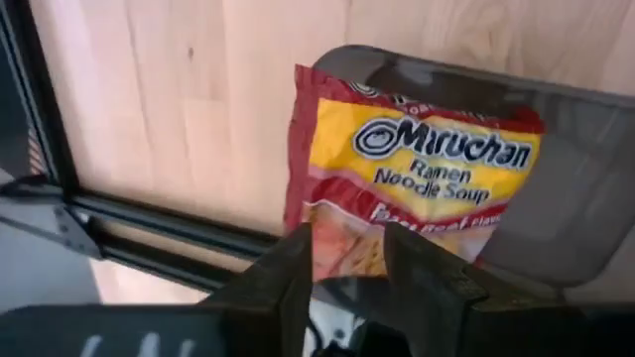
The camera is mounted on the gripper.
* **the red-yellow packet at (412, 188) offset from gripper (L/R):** 3.1 cm right
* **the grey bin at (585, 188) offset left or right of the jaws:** 14.9 cm right
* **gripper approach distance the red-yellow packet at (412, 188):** 3.8 cm
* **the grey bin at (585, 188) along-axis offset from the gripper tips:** 8.1 cm
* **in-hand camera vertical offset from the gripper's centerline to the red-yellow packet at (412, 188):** 0.3 cm up
